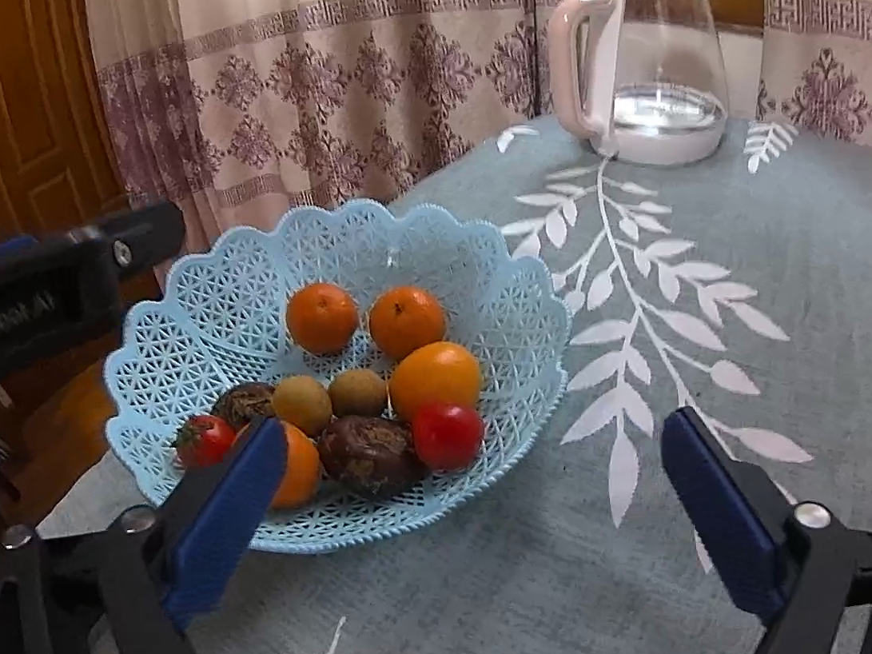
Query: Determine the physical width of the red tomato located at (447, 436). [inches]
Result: 1.1 inches or so.
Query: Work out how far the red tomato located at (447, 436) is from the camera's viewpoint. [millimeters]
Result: It's 182 millimeters away.
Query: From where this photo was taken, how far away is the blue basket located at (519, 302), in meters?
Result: It's about 0.248 meters away.
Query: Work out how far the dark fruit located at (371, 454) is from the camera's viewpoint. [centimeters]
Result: Roughly 18.0 centimeters from the viewpoint.
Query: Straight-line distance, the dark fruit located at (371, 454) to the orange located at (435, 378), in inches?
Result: Just about 1.7 inches.
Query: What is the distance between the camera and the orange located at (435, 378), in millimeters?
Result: Depth: 207 millimeters.
